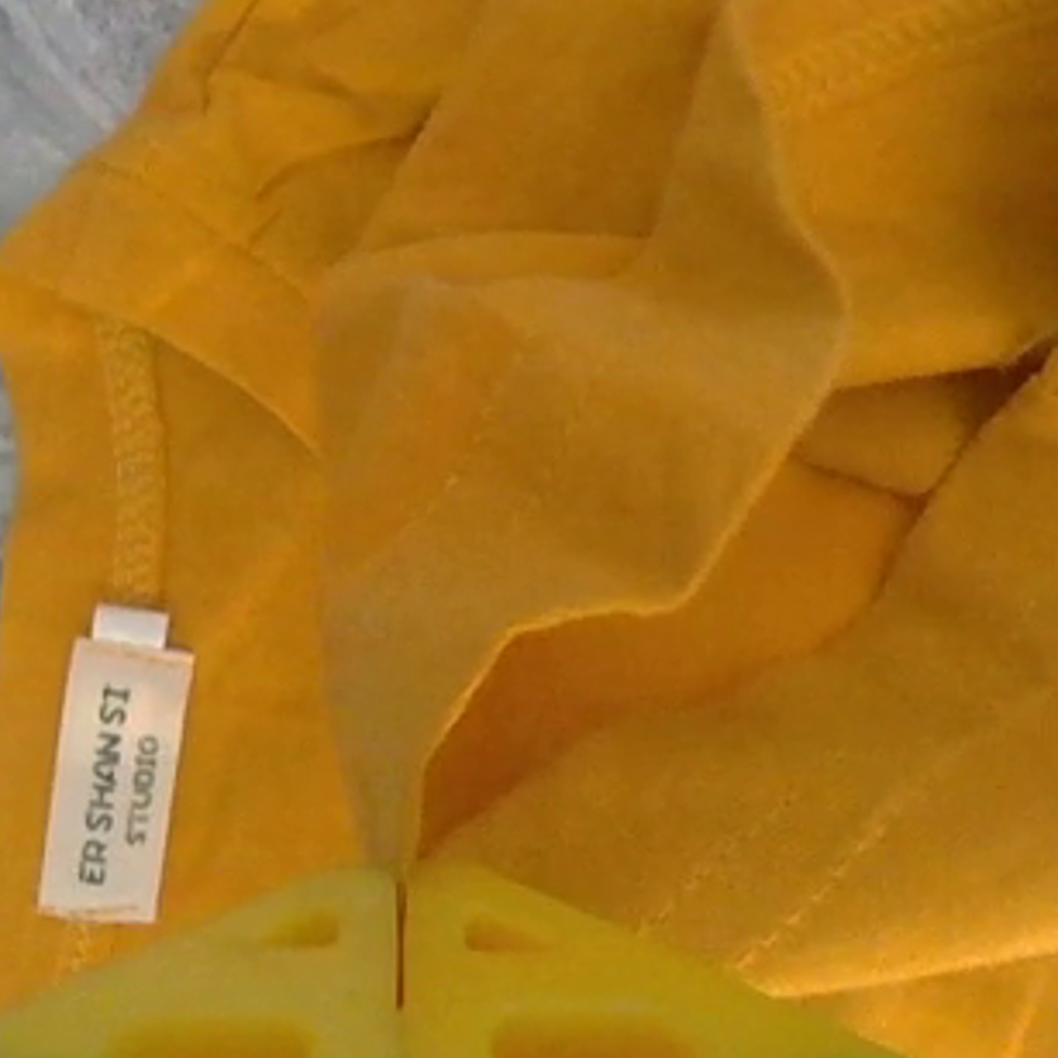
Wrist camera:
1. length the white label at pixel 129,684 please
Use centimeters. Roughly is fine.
About 4 cm.
